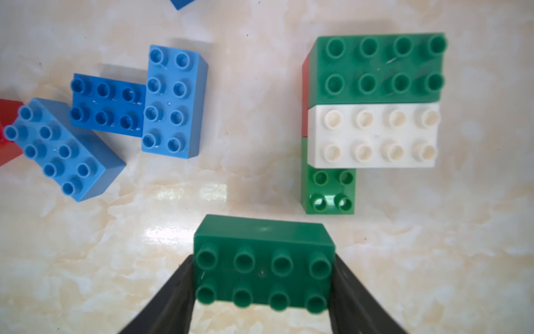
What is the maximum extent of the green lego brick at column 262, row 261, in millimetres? It comes to about 59 mm.
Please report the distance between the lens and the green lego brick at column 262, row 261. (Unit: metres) Its depth is about 0.081 m.
